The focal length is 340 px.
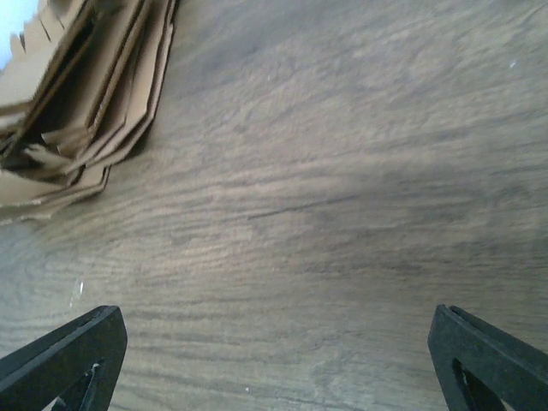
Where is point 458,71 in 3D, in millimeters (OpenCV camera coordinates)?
(101, -73, 180)

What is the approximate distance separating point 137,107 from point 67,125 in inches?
3.54

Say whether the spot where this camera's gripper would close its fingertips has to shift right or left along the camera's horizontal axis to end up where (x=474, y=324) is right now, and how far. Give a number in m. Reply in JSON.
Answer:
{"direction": "right", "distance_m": 0.046}

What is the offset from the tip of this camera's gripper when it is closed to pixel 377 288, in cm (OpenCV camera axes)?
(5.0, 0.6, 6.8)

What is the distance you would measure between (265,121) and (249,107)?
2.5 centimetres

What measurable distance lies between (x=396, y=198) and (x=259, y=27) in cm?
21.3

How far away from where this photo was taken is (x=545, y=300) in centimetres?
12.7

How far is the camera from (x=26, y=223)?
422mm

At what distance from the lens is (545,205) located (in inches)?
5.43

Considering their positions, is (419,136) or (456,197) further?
(419,136)

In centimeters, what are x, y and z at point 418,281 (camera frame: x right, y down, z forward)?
(6.8, 3.5, 15.4)

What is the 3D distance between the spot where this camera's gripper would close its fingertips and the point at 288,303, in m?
0.09

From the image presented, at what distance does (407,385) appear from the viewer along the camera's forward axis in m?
0.14

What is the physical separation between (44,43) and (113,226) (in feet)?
1.27

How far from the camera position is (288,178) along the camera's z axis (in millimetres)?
218

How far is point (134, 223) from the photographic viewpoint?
294mm

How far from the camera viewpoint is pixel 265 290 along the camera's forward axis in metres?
0.20

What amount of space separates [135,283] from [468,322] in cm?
24.3

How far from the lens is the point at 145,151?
0.33 m

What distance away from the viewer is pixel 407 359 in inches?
5.72

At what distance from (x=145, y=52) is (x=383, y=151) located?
1.049 feet

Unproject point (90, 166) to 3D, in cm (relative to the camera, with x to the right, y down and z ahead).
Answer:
(-18.3, -3.9, 33.4)

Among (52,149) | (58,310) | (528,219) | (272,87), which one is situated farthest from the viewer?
(52,149)

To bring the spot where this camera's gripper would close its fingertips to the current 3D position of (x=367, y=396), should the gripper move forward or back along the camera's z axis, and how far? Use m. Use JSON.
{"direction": "forward", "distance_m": 0.053}

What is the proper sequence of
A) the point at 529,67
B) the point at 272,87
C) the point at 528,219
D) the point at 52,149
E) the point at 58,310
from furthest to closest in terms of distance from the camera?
the point at 52,149 > the point at 58,310 > the point at 272,87 > the point at 529,67 > the point at 528,219

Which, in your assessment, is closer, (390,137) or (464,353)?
(464,353)

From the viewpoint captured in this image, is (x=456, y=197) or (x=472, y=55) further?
(x=472, y=55)
